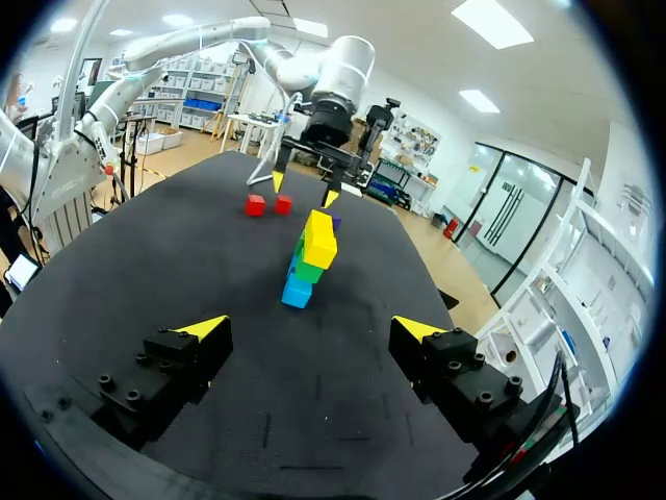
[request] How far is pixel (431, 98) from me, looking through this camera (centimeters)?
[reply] That's 338.6cm.
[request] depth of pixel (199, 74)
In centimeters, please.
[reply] Depth: 302.7cm.
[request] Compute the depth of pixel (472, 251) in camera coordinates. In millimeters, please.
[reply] 3486mm, roughly.
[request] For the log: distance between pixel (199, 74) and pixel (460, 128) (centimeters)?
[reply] Somewhere around 567.6cm.
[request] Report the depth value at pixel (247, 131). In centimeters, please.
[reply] About 255.4cm.
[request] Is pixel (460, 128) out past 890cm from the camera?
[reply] no
